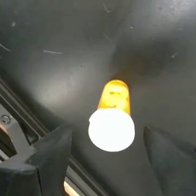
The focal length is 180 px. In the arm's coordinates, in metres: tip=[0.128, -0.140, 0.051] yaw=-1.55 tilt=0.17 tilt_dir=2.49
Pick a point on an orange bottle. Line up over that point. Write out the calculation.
Orange bottle: at (113, 115)
Spot straight below the gripper: (108, 130)
Gap right in the image ≈ 0.002 m
Gap up in the image ≈ 0.010 m
Image right, in the arm's axes = (cos(yaw), sin(yaw)) = (cos(-1.55), sin(-1.55)) = (0.021, -1.000)
Image up, in the arm's axes = (-sin(yaw), cos(yaw)) = (1.000, 0.021)
Move = gap right × image right + gap up × image up = 0.002 × (0.021, -1.000) + 0.010 × (1.000, 0.021) = (0.010, -0.002) m
Target = tip + move = (0.128, -0.140) + (0.010, -0.002) = (0.138, -0.142) m
Distance to move = √(0.010² + (-0.002)²) = 0.010 m
Lined up to begin with (within 0.02 m)? 0.010 < 0.02, so yes
